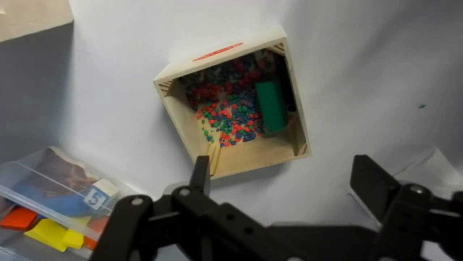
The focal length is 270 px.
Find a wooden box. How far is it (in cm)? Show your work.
Pixel: (277, 149)
Opposite edges: (217, 50), (248, 170)
Size in the image = √((248 - 217)² + (170 - 50)²) = 124 px
Actual size ≈ 13.6 cm
Depth = focal length × actual size / size in the image = 270 × 13.6 / 124 = 29.6 cm
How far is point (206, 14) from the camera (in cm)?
27.8
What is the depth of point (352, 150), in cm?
34.9
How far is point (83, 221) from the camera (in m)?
0.31
